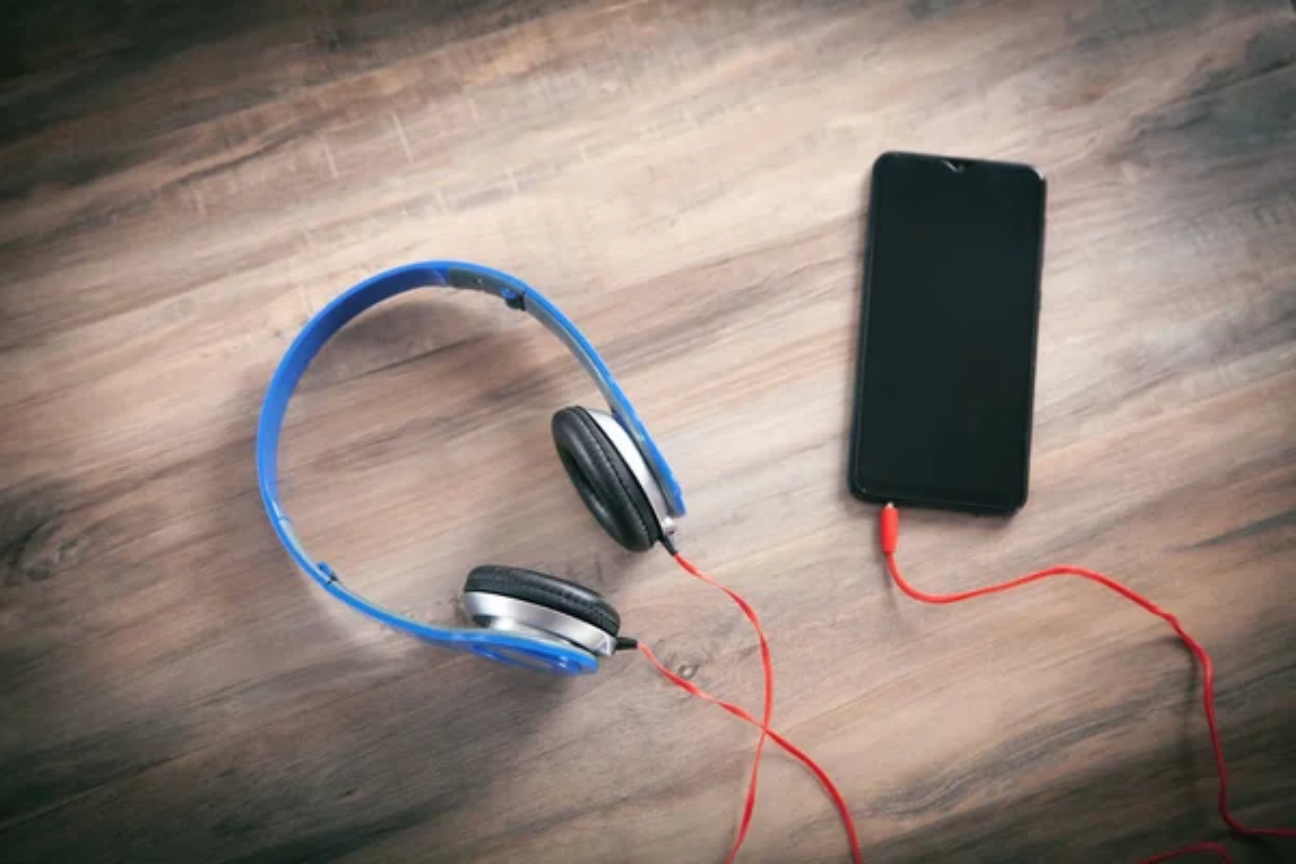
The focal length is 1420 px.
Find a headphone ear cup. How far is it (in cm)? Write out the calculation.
Position in the image: (545, 595)
Edge pixels: (469, 573), (618, 616)
Apparent size = sqrt((618 - 469)**2 + (616 - 573)**2) = 155 px
Physical size ~ 6.4 cm
Depth = focal length * physical size / apparent size = 1420 * 6.4 / 155 = 58.6 cm
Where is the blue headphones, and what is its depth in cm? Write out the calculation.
Position in the image: (582, 448)
Edge pixels: (335, 301), (616, 646)
Apparent size = sqrt((616 - 335)**2 + (646 - 301)**2) = 445 px
Physical size ~ 18.5 cm
Depth = focal length * physical size / apparent size = 1420 * 18.5 / 445 = 59.0 cm
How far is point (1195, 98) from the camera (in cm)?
69.8
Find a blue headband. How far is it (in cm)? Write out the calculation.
Position in the image: (513, 301)
Edge pixels: (374, 279), (530, 664)
Apparent size = sqrt((530 - 374)**2 + (664 - 279)**2) = 415 px
Physical size ~ 17.8 cm
Depth = focal length * physical size / apparent size = 1420 * 17.8 / 415 = 60.9 cm
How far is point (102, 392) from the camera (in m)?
0.65
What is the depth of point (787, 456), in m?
0.66
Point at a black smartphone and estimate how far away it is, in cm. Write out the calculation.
Position in the image: (949, 331)
Edge pixels: (936, 504), (957, 158)
Apparent size = sqrt((957 - 936)**2 + (504 - 158)**2) = 347 px
Physical size ~ 16.4 cm
Depth = focal length * physical size / apparent size = 1420 * 16.4 / 347 = 67.1 cm
